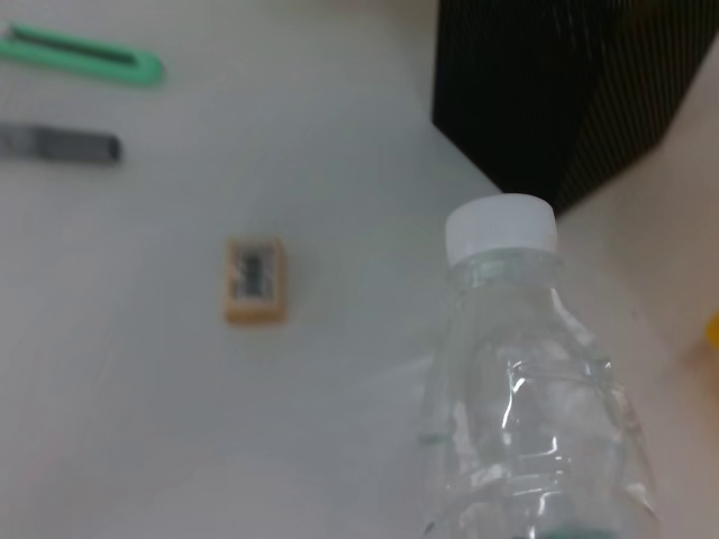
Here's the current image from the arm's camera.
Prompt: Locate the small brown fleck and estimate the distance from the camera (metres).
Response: This photo doesn't show any small brown fleck.

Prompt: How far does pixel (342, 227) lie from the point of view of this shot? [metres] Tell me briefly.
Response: Depth: 0.284 meters.

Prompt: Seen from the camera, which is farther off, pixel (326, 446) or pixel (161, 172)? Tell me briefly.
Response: Pixel (161, 172), it's more distant.

